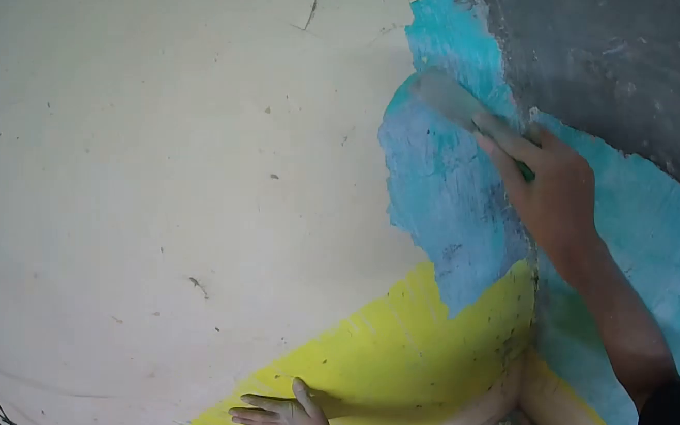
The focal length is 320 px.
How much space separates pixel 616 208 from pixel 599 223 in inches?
1.95

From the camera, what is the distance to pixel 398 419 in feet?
2.04

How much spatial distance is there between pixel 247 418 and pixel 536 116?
0.60 meters

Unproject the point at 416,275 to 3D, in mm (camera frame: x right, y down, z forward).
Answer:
(103, 85, 416)

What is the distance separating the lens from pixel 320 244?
33.3 cm

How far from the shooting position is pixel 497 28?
286 mm

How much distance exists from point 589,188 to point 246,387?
477 mm

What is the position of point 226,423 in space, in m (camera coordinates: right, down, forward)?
(-0.196, 0.329, 0.408)

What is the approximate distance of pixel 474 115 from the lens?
10.36 inches

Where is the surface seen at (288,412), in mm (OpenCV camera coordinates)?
(-88, 304, 417)

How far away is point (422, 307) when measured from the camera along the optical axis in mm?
454

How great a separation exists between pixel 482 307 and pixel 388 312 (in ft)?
0.71

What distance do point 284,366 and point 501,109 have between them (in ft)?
1.45

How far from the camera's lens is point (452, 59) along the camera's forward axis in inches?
11.39

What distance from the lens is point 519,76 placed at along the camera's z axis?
0.32 meters

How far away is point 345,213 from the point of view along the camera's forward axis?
13.01 inches

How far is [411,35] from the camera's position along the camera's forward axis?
0.26m

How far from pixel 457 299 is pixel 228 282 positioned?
35.6 centimetres
